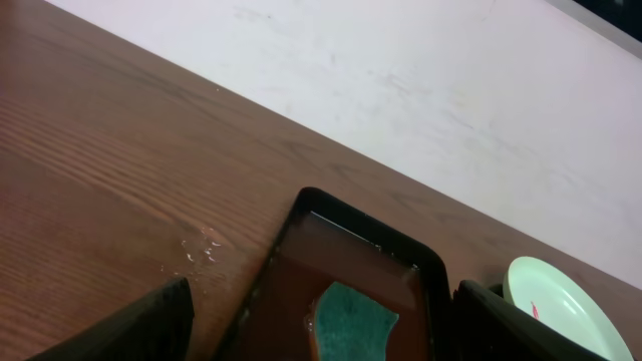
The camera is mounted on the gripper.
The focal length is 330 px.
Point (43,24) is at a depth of 18.3 inches.
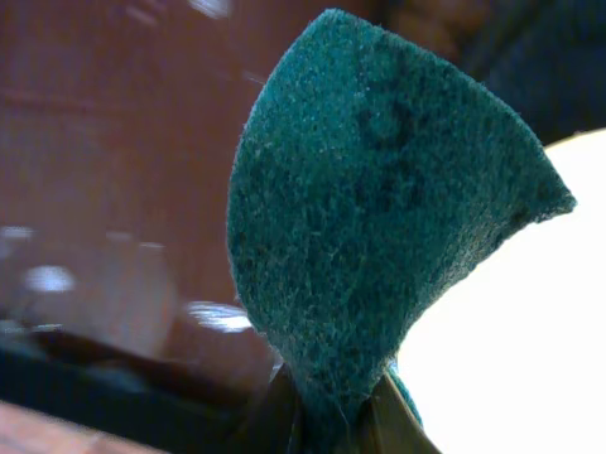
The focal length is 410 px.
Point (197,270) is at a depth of 7.7 inches.
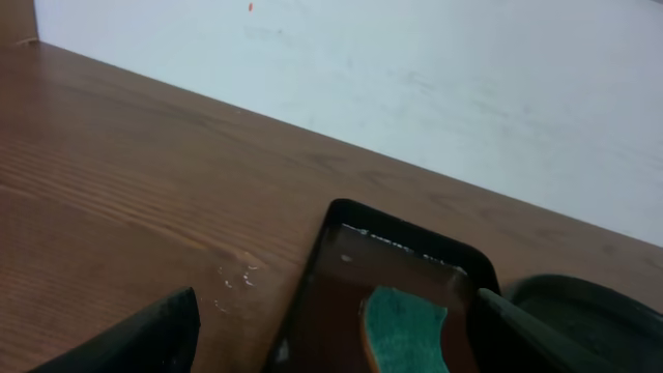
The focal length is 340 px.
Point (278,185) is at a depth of 16.9 inches.
